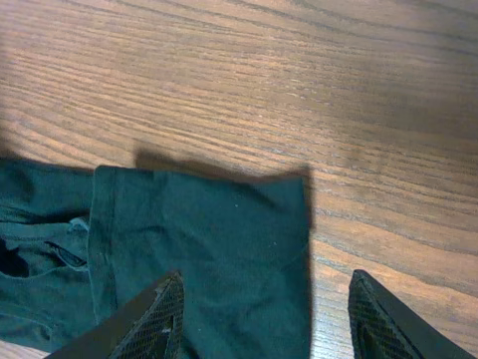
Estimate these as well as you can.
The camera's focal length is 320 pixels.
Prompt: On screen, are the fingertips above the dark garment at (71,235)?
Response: no

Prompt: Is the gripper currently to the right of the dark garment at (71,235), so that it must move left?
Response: yes

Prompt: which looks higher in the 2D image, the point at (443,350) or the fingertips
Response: the fingertips

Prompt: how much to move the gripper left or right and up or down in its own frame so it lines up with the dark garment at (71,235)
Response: 0.165 m to the left; 0.085 m down

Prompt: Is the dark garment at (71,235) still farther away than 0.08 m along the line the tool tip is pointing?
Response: yes

